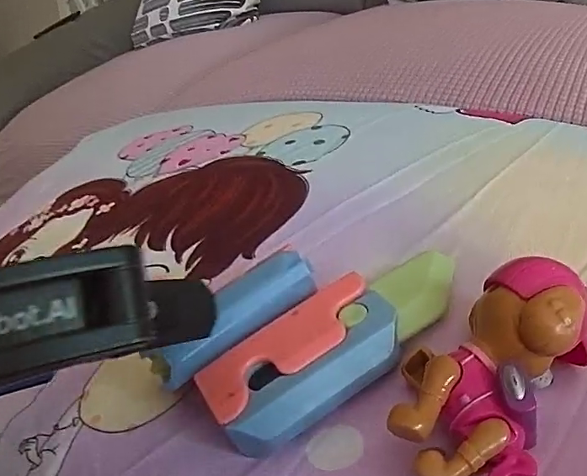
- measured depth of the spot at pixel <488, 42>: 483 mm
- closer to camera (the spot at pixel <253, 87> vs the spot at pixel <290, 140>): the spot at pixel <290, 140>
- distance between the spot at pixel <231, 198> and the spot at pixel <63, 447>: 162 mm
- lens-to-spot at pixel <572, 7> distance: 587 mm
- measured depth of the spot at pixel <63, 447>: 193 mm
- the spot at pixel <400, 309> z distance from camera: 175 mm
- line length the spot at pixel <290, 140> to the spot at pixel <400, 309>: 201 mm
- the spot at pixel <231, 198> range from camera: 300 mm
